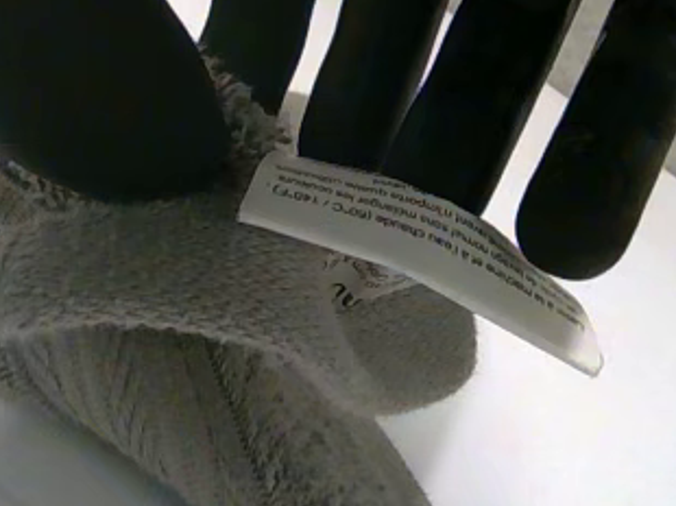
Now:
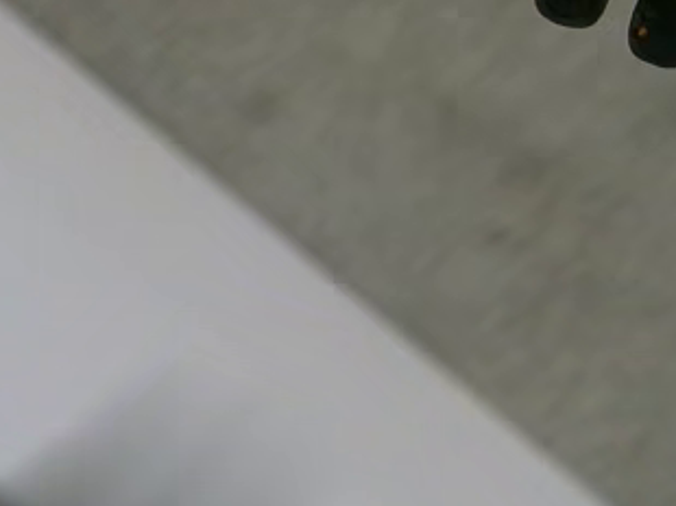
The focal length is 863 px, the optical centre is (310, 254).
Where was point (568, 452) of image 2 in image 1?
out of view
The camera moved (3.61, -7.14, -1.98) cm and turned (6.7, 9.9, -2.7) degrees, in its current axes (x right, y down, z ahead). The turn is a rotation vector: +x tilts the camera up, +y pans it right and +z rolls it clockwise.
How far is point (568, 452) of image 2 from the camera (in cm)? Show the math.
Same point in image 1: out of view, so can't triangulate
Depth ≈ 66.6 cm
